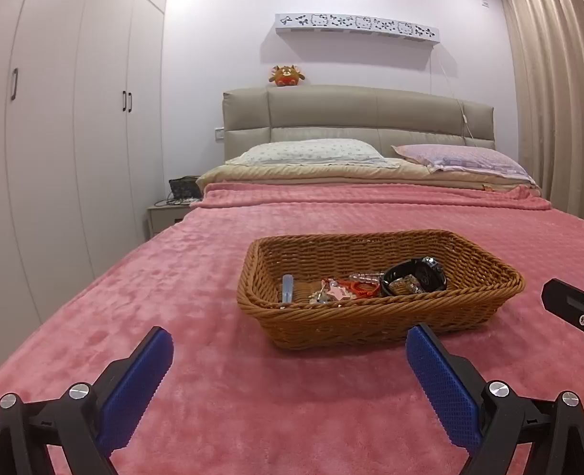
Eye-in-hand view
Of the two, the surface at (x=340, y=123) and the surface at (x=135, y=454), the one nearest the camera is the surface at (x=135, y=454).
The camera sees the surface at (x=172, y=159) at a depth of 2.0 meters.
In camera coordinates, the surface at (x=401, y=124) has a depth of 1.7 meters.
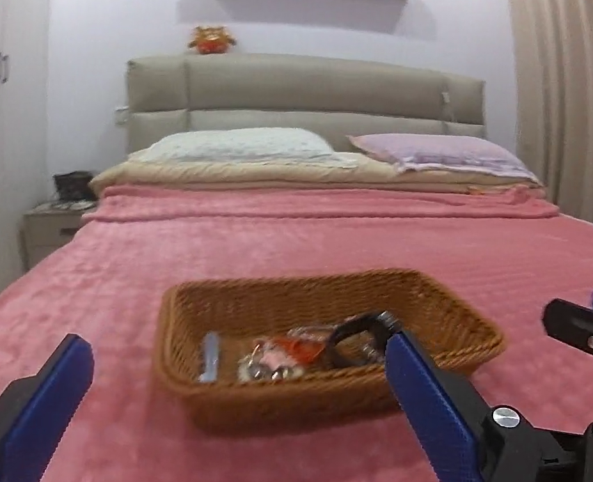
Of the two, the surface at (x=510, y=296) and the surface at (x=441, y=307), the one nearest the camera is the surface at (x=441, y=307).
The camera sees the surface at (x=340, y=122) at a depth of 1.8 meters.
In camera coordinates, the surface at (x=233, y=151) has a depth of 1.3 meters.
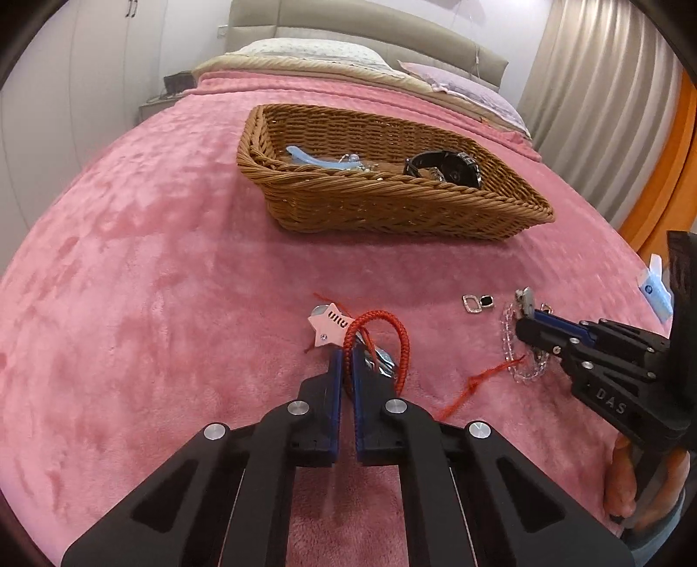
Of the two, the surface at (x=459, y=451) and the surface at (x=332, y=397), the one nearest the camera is the surface at (x=459, y=451).
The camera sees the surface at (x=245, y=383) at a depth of 0.1 meters.
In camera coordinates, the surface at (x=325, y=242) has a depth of 0.2 meters.
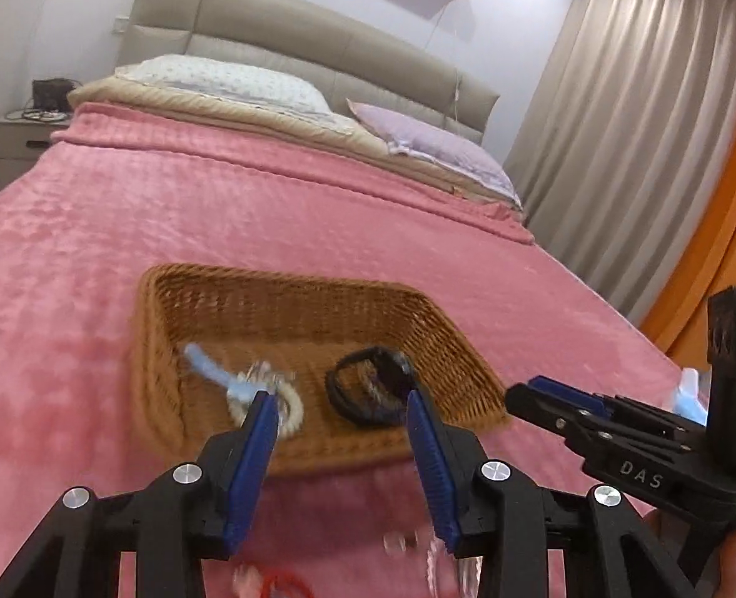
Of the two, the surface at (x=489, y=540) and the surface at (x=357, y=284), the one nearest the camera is the surface at (x=489, y=540).
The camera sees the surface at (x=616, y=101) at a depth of 1.6 meters.
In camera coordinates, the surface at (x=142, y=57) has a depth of 1.1 meters.
